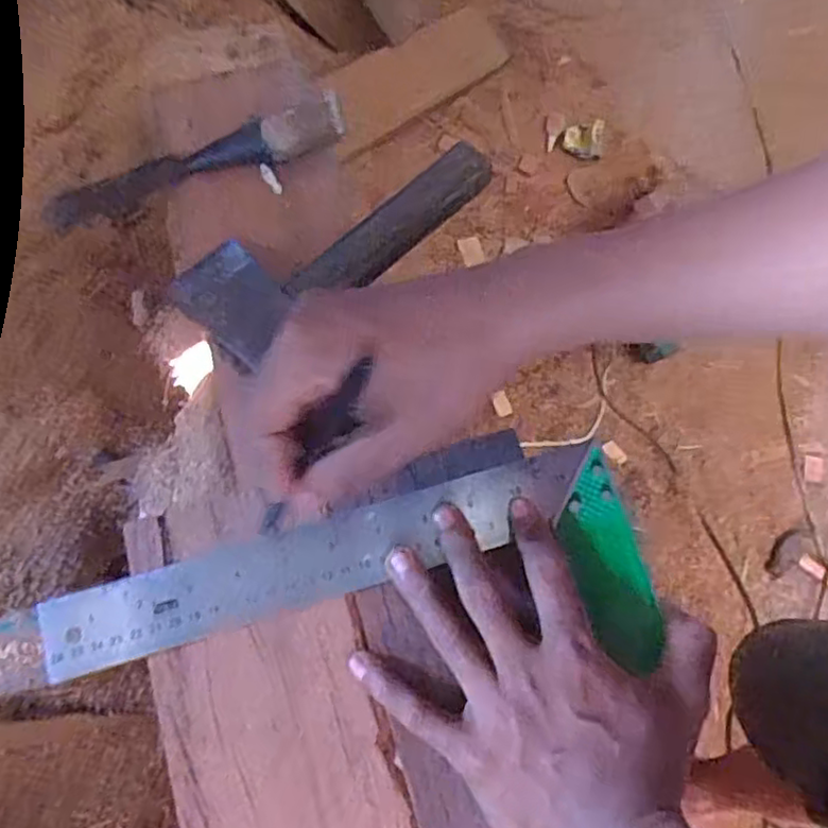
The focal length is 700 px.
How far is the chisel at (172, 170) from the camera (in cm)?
54.8
